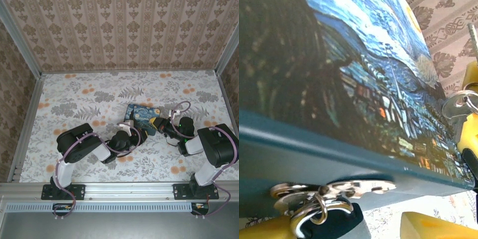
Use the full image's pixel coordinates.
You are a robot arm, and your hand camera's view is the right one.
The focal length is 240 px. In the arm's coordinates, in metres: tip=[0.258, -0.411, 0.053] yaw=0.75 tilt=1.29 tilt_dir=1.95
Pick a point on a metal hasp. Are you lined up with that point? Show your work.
Metal hasp: at (361, 187)
Going straight down, the gripper lands at: (352, 222)
Offset right in the image: about -0.026 m (as if seen from straight overhead; perspective puts the point's pixel right of the landing spot)
Offset up in the image: about -0.002 m
Image right, in the arm's axes = (cos(yaw), sin(yaw)) = (cos(0.75), sin(0.75)) = (0.732, 0.682)
Image up, in the arm's axes = (-sin(yaw), cos(yaw)) = (-0.682, 0.732)
Move = offset right * image right + offset up * image up = -0.026 * (0.732, 0.682) + (-0.002) * (-0.682, 0.732) = (-0.018, -0.019) m
New position = tip + move = (0.258, -0.411) + (-0.018, -0.019) = (0.240, -0.430) m
Distance to move = sqrt((-0.018)^2 + (-0.019)^2) = 0.026 m
Lined up (within 0.02 m)? 0.026 >= 0.02, so no
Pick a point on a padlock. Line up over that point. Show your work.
Padlock: at (334, 233)
Going straight down, the gripper lands at: (352, 222)
Offset right in the image: about -0.015 m
Offset up in the image: about -0.008 m
Image right, in the arm's axes = (cos(yaw), sin(yaw)) = (cos(0.75), sin(0.75)) = (0.732, 0.682)
Image up, in the arm's axes = (-sin(yaw), cos(yaw)) = (-0.682, 0.732)
Move = offset right * image right + offset up * image up = -0.015 * (0.732, 0.682) + (-0.008) * (-0.682, 0.732) = (-0.006, -0.016) m
New position = tip + move = (0.258, -0.411) + (-0.006, -0.016) = (0.252, -0.427) m
Distance to move = sqrt((-0.006)^2 + (-0.016)^2) = 0.017 m
Lined up before moving (within 0.02 m)? 0.017 < 0.02, so yes
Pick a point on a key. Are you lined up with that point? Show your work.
Key: at (477, 55)
Going straight down, the gripper lands at: (352, 222)
Offset right in the image: about -0.001 m
Offset up in the image: about 0.049 m
Image right, in the arm's axes = (cos(yaw), sin(yaw)) = (cos(0.75), sin(0.75)) = (0.732, 0.682)
Image up, in the arm's axes = (-sin(yaw), cos(yaw)) = (-0.682, 0.732)
Move = offset right * image right + offset up * image up = -0.001 * (0.732, 0.682) + 0.049 * (-0.682, 0.732) = (-0.034, 0.035) m
New position = tip + move = (0.258, -0.411) + (-0.034, 0.035) = (0.224, -0.376) m
Distance to move = sqrt((-0.034)^2 + 0.035^2) = 0.049 m
Lined up (within 0.02 m)? 0.049 >= 0.02, so no
